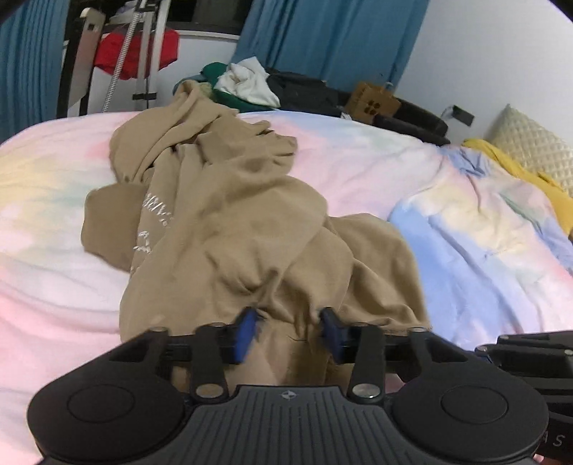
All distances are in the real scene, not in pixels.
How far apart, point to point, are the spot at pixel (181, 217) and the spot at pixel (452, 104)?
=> 194.9 cm
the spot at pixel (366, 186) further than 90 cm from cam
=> No
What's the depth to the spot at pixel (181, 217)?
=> 16.0 cm
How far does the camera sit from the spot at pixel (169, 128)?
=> 27.9 cm
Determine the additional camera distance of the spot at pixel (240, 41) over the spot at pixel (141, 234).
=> 99.9 cm
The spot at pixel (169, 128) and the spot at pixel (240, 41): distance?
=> 136.4 cm
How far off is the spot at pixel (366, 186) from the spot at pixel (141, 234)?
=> 34.4 cm
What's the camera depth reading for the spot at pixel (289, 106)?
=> 109.4 cm
